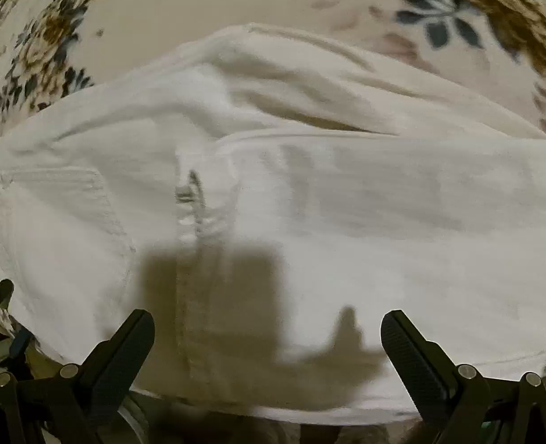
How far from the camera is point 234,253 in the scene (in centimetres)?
19.6

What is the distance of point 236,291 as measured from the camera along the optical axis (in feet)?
0.637

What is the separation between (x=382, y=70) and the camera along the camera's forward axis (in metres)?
0.185

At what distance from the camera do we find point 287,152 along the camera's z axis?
191 mm

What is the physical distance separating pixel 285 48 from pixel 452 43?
165 millimetres

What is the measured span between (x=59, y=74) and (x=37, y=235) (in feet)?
0.630

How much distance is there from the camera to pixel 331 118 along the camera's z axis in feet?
0.617

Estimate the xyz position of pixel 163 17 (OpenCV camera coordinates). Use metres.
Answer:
(-0.109, -0.209, 0.202)

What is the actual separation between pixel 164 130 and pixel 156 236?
8.4 cm

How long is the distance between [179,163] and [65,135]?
129 mm

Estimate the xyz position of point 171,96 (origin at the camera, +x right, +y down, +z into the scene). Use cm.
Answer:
(-8.0, -10.0, 18.9)

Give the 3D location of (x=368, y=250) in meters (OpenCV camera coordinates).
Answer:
(0.069, 0.020, 0.188)

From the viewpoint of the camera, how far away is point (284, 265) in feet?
0.631

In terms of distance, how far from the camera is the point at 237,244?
0.196 meters

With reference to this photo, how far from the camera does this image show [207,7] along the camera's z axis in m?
0.198

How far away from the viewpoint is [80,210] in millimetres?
202

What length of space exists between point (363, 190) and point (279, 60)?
0.120m

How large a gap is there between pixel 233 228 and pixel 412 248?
13.6cm
